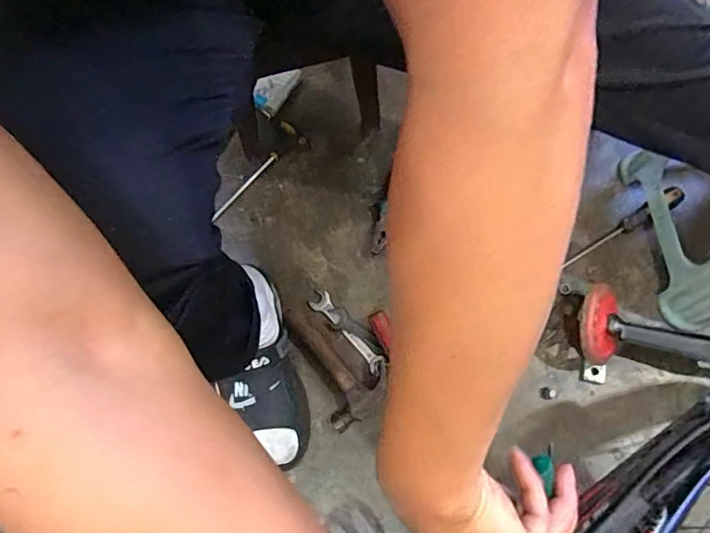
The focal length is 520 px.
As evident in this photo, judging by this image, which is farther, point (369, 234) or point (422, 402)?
point (369, 234)

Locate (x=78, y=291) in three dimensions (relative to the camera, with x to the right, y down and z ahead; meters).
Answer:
(-0.098, 0.009, 0.186)

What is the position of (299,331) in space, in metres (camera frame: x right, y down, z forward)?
(-0.077, 0.090, 0.726)

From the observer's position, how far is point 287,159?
2.713 ft

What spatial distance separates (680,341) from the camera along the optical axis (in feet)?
2.266

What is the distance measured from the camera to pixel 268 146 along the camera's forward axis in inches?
32.46

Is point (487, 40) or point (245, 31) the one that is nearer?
point (487, 40)

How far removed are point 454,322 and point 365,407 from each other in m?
0.495

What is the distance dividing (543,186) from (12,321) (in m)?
0.183

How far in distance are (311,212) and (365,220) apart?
0.274 feet

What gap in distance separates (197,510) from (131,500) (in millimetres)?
24

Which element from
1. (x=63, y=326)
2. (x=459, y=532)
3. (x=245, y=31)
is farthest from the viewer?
(x=245, y=31)

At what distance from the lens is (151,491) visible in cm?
18.3

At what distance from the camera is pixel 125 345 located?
0.198 m

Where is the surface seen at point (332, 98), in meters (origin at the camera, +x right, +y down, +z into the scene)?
(-0.037, -0.269, 0.841)

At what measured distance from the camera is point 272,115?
84.7 cm

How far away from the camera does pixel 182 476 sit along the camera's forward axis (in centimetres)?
19.3

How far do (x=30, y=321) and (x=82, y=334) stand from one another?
0.018 metres

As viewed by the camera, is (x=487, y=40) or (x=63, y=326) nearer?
(x=487, y=40)

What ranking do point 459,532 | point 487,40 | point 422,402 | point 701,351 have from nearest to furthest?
point 487,40
point 422,402
point 459,532
point 701,351

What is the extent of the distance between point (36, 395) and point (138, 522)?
5.4 centimetres

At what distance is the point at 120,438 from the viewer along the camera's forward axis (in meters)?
0.184

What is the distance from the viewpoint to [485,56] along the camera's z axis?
0.160 meters
